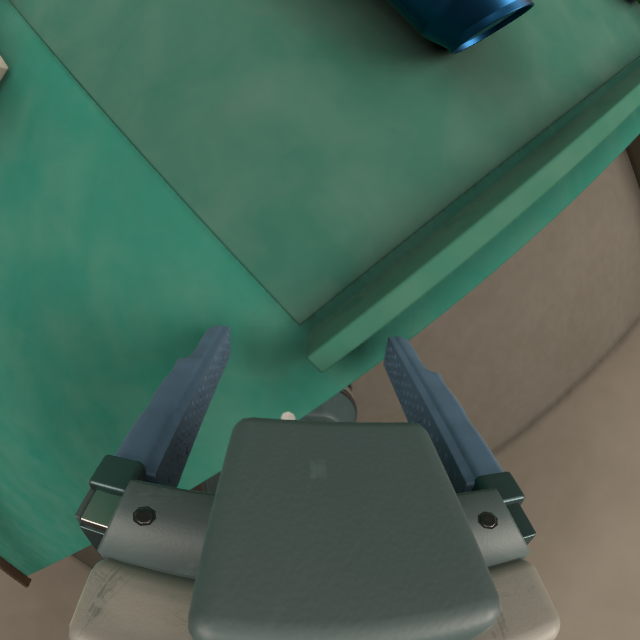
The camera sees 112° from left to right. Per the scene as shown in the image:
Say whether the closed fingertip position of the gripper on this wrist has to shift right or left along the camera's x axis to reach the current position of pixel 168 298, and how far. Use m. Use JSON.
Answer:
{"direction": "left", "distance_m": 0.080}

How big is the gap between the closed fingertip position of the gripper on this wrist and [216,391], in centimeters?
7.3

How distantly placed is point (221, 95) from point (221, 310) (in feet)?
0.38

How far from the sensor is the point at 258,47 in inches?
4.89

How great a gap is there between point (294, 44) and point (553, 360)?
1.38 meters

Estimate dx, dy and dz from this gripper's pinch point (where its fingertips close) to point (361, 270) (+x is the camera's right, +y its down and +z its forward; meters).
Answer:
(0.028, -0.040, 0.002)

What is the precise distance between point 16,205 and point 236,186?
0.530 ft

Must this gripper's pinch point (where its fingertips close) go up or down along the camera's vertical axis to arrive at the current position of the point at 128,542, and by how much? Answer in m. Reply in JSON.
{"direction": "down", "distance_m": 0.025}

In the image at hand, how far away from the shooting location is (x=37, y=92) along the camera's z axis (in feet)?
0.38

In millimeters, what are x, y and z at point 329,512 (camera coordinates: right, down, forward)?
(1, 22, 33)

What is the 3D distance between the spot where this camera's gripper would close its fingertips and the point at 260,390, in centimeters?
5.2

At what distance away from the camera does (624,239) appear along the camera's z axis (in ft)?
2.96

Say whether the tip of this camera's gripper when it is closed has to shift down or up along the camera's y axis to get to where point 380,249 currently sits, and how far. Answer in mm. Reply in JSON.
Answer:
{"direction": "up", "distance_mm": 50}

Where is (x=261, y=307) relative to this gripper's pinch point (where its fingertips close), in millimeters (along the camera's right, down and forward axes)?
(-26, -20, 9)

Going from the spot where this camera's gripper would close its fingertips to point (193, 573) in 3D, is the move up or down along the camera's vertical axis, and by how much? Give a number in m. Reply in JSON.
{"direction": "down", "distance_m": 0.027}

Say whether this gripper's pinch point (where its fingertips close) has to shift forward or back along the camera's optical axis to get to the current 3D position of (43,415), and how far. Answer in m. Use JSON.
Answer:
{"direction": "forward", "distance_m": 0.035}

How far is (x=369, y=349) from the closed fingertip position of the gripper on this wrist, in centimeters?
4.1

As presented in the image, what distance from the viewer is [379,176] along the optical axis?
153 mm

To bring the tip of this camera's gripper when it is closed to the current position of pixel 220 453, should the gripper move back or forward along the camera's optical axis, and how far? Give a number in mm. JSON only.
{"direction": "forward", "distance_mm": 48}

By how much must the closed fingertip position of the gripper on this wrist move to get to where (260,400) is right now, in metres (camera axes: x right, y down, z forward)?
(-0.031, 0.037, 0.031)
